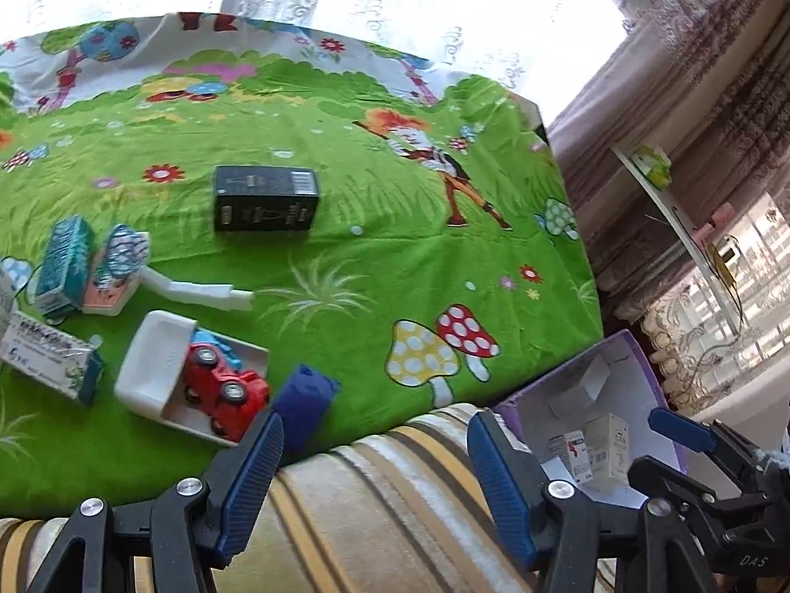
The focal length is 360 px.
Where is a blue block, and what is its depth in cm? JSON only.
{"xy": [305, 396], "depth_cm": 20.0}
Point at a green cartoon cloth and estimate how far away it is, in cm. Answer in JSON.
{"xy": [380, 244], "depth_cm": 32.3}
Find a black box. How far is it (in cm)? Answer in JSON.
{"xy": [265, 198], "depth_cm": 25.3}
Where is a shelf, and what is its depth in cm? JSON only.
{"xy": [677, 221], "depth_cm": 73.6}
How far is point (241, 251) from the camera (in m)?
0.263
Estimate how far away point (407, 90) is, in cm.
54.4
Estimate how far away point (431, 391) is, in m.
0.264
